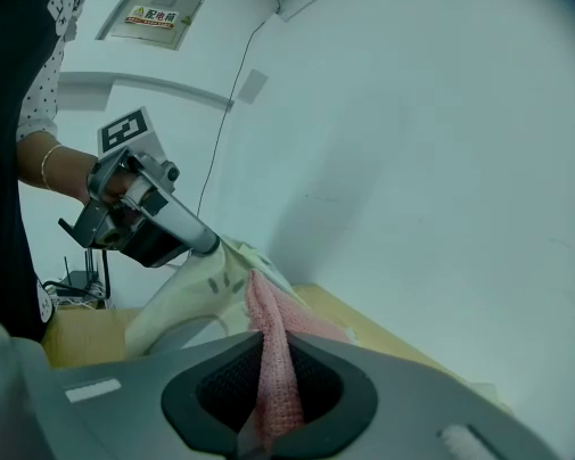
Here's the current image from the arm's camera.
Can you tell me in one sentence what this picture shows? A gripper in the foreground holds a pink cloth, while a person wearing a bracelet uses another handheld gripper on a pale fabric near a plain wall.
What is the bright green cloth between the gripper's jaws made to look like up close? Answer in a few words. It's pink, not green, with a textured surface.
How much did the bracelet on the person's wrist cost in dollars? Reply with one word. Unknown
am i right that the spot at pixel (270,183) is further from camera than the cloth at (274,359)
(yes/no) yes
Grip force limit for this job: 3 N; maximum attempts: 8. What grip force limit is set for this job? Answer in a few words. 3 N
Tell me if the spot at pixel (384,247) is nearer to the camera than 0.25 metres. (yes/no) no
